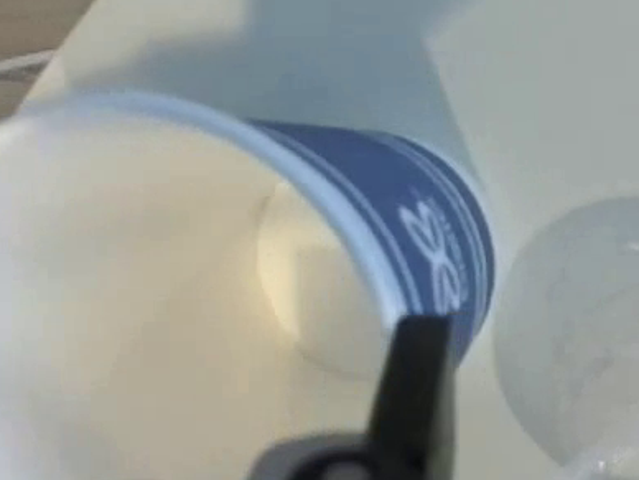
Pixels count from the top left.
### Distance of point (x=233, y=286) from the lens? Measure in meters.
Looks like 0.301 m.

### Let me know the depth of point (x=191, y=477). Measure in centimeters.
I'd say 24.6 cm.

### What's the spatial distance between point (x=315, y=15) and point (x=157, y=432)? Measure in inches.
Estimated: 4.3 in.

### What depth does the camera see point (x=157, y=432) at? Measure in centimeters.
It's about 25.1 cm away.

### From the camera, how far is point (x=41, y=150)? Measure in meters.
It's 0.209 m away.

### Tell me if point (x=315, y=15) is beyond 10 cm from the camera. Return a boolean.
True

